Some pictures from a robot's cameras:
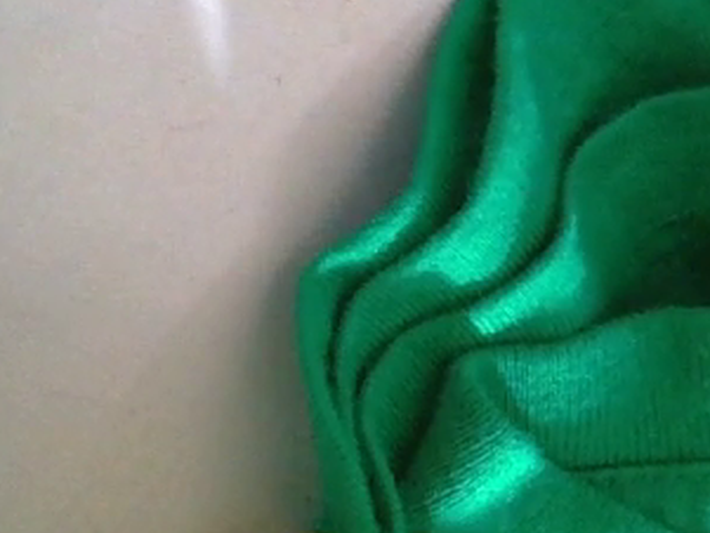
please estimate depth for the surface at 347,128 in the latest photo 9.1 centimeters
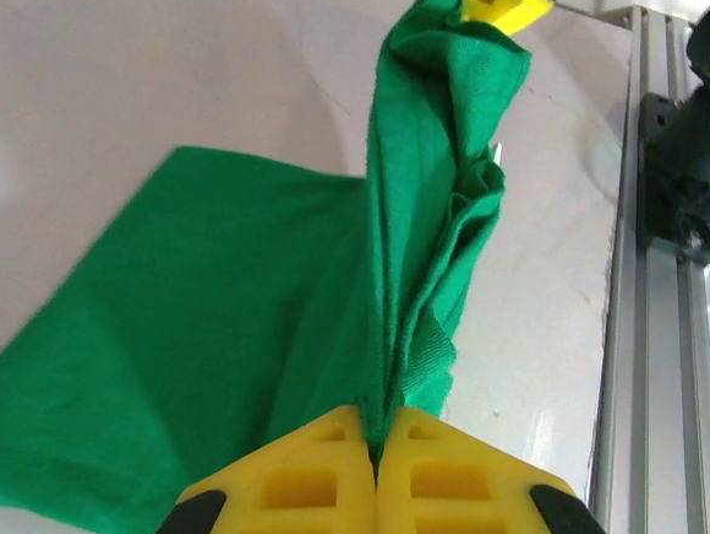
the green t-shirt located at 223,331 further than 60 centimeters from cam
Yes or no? No
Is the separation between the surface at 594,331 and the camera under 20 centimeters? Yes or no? No
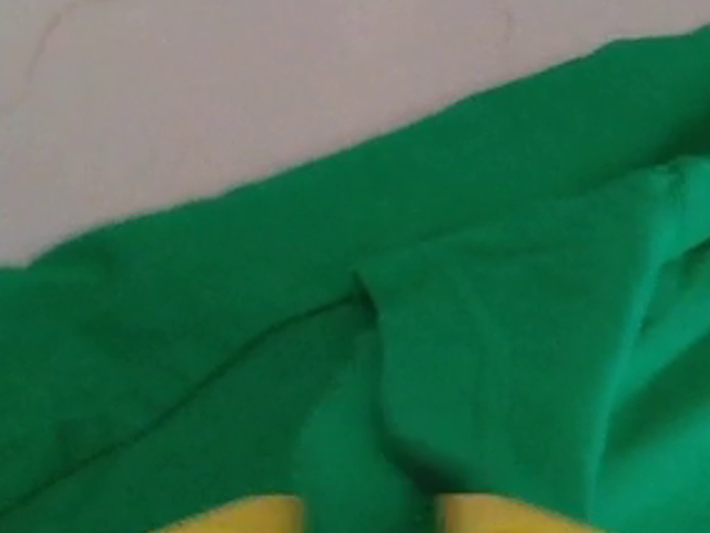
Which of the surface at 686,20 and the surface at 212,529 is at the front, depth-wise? The surface at 212,529
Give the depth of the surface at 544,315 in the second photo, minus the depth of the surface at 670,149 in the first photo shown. 20.4 centimeters
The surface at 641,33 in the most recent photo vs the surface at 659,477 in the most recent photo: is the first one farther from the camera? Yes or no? Yes
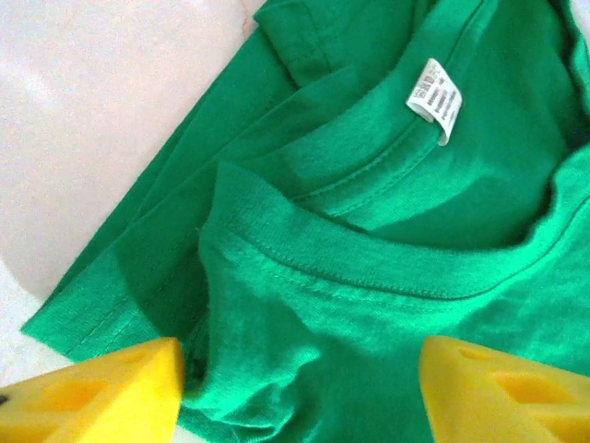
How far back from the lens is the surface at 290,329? 12.0 centimeters
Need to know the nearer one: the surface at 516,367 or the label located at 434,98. The surface at 516,367
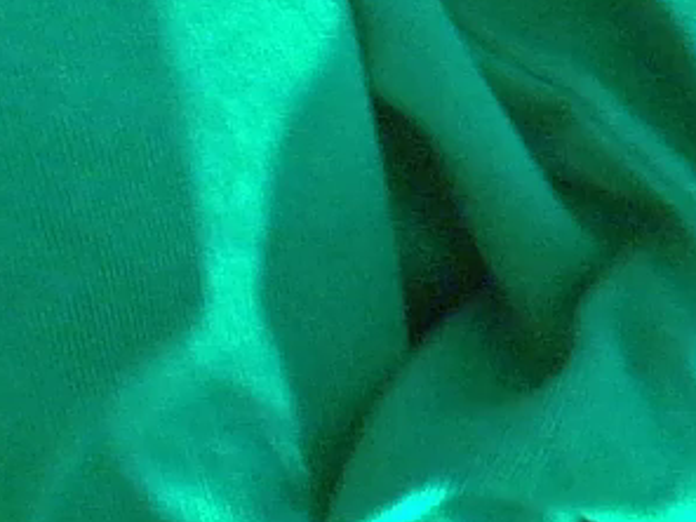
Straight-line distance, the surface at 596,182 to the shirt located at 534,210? 1.0 centimeters
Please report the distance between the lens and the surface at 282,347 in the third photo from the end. 25.9 centimeters
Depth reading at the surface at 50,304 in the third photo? 25.3 centimeters
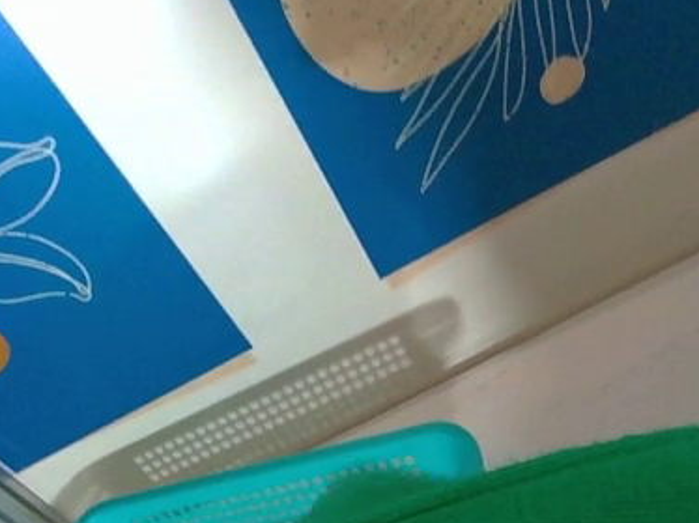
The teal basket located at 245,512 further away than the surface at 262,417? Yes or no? No
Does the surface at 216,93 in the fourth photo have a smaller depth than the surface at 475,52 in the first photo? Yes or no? No
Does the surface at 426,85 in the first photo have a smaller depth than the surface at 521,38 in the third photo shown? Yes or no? Yes
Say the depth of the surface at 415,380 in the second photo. 9.1 centimeters
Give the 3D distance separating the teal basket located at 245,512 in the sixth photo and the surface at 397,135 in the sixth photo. 31.7 centimeters
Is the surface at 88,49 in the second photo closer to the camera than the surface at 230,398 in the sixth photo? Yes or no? Yes
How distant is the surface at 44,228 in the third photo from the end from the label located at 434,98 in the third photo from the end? 13.7 centimeters
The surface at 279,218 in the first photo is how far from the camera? 8.9 centimeters
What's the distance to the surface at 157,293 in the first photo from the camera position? 8.4 centimeters
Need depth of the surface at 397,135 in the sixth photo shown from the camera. 55.3 centimeters
